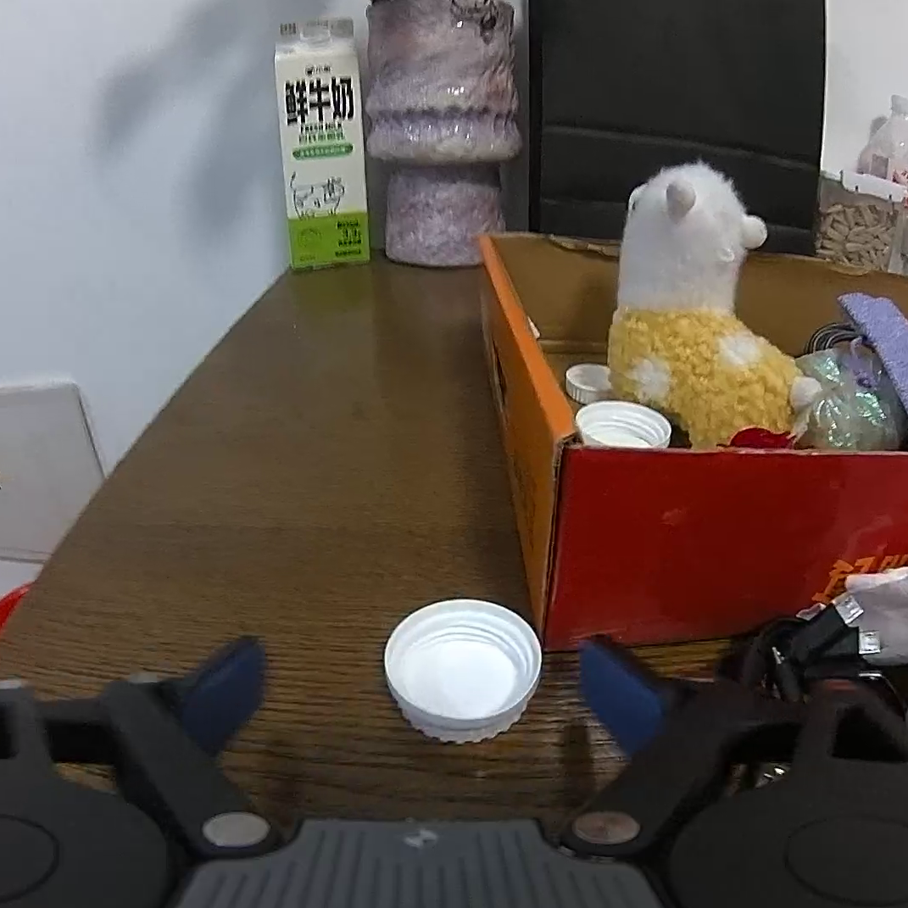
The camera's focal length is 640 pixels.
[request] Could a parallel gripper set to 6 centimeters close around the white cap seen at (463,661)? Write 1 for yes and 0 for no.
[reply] 1
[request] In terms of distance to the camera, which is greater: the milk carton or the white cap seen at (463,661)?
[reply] Of the milk carton and the white cap seen at (463,661), the more distant from the viewpoint is the milk carton.
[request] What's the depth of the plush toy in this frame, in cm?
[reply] The estimated depth of the plush toy from the camera is 24.6 centimeters.
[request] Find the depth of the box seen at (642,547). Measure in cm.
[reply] From the viewpoint of this photo, the box seen at (642,547) is 15.3 centimeters away.
